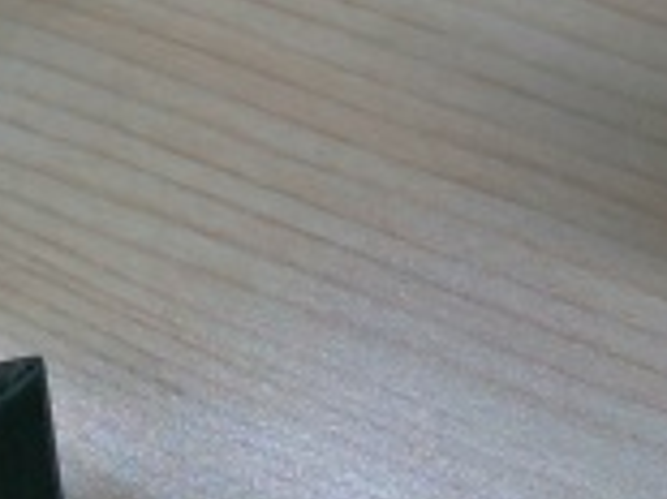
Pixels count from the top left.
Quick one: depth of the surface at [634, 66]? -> ~12.6 cm
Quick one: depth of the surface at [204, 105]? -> ~13.0 cm
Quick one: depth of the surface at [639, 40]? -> ~12.8 cm
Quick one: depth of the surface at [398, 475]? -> ~10.1 cm
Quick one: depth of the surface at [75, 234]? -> ~12.1 cm
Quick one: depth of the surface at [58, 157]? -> ~12.8 cm
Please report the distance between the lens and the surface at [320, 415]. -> ~10.6 cm
